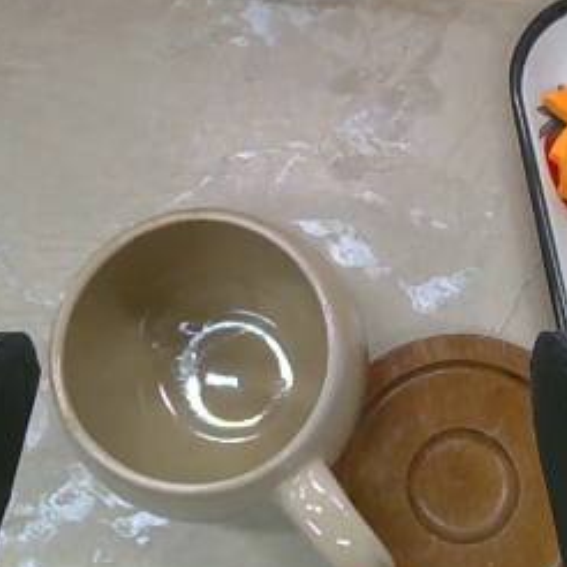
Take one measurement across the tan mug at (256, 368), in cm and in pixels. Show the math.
True size ≈ 8.5 cm
Endpoints: (194, 519), (307, 246)
Size in the image = sqrt((307 - 194)^2 + (519 - 246)^2) = 295 px
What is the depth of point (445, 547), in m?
0.319
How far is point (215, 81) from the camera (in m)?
0.385
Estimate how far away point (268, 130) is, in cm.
37.8
